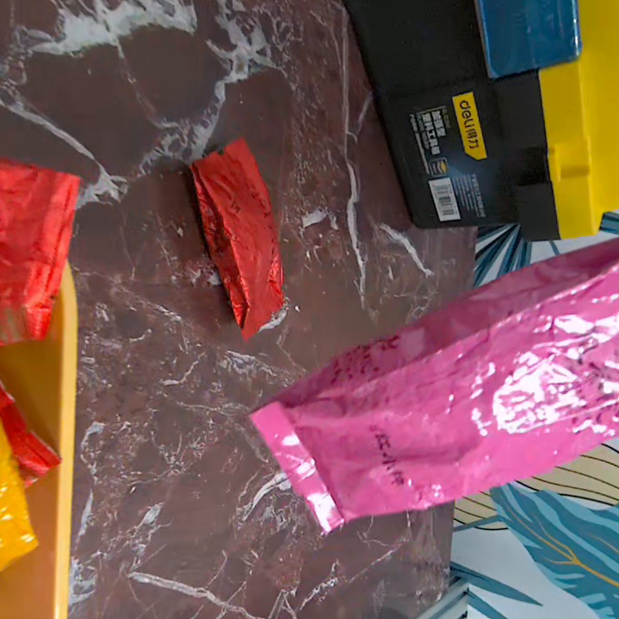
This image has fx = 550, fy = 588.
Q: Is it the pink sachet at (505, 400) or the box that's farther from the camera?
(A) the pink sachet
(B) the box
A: (B)
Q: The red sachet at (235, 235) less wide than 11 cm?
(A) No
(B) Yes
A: (B)
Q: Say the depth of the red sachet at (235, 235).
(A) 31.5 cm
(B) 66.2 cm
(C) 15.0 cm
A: (A)
